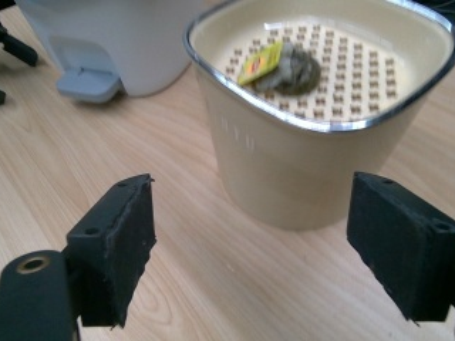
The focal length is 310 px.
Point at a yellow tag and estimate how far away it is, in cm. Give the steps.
Location: (260, 64)
Opposite edges: (239, 75), (281, 52)
Apparent size = sqrt((281 - 239)^2 + (75 - 52)^2) = 48 px
Real size ≈ 3.2 cm
Depth = focal length * real size / apparent size = 310 * 3.2 / 48 = 20.7 cm
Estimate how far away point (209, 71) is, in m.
0.171
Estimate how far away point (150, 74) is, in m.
0.338
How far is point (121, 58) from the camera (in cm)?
31.6
